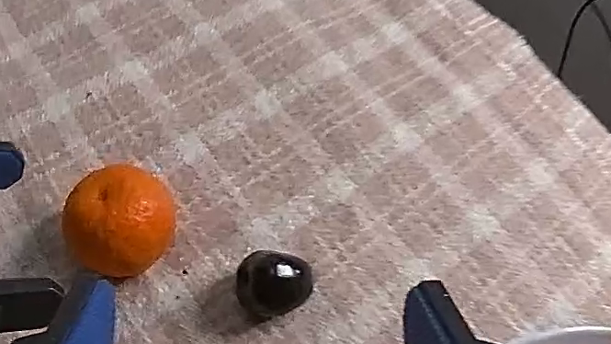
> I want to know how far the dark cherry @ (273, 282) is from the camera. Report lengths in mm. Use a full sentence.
Measured from the camera, the dark cherry @ (273, 282) is 178 millimetres away.
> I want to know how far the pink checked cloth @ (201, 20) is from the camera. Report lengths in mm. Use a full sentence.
Measured from the camera, the pink checked cloth @ (201, 20) is 270 millimetres away.
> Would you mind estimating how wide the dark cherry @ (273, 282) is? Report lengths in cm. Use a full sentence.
Side to side, the width of the dark cherry @ (273, 282) is about 2.6 centimetres.
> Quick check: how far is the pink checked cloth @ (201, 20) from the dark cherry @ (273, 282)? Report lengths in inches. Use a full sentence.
A string stretched from the pink checked cloth @ (201, 20) to the dark cherry @ (273, 282) would measure 5.6 inches.
